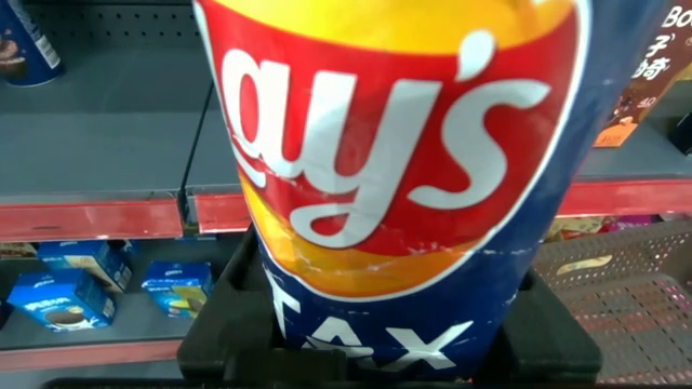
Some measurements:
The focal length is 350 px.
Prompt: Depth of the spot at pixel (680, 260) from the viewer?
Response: 46.2 centimetres

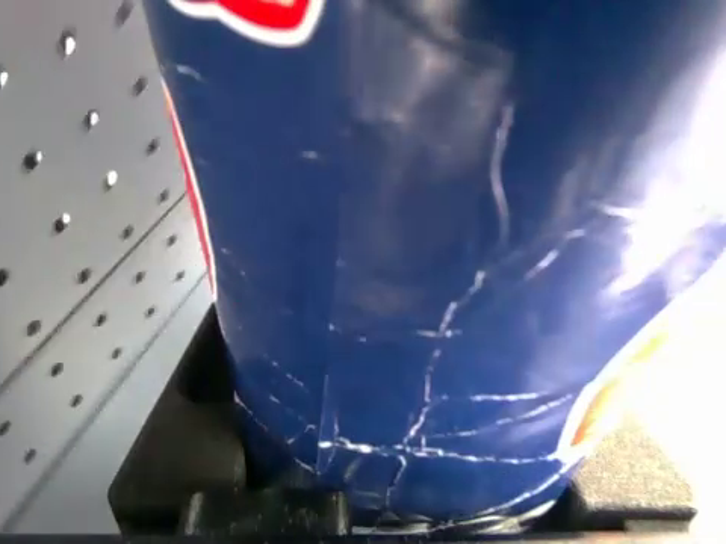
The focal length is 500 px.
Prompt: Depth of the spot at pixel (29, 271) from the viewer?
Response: 14.2 centimetres

